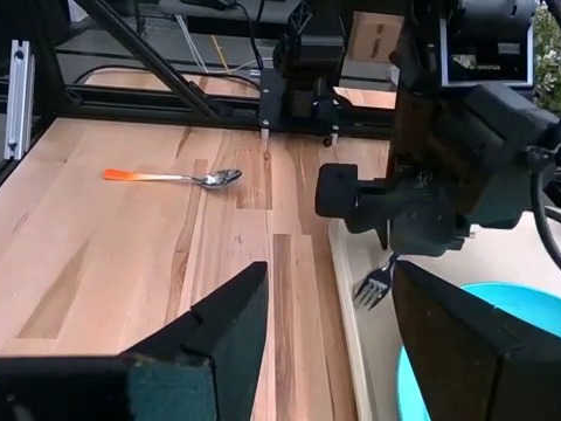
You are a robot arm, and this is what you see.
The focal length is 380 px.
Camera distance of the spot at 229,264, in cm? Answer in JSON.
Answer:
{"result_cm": 39.0}
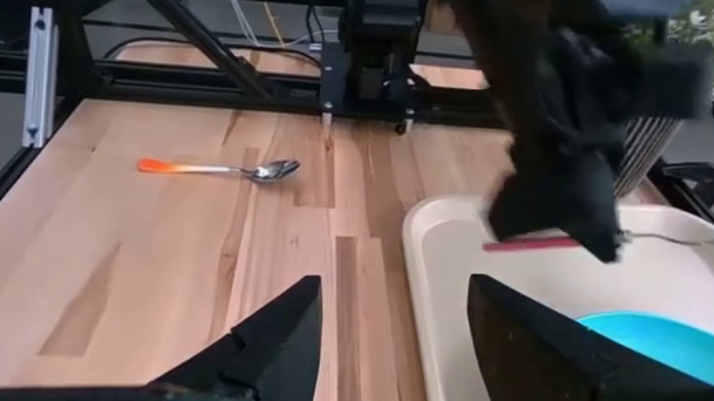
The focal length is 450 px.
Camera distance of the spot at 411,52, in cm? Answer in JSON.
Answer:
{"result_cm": 55.3}
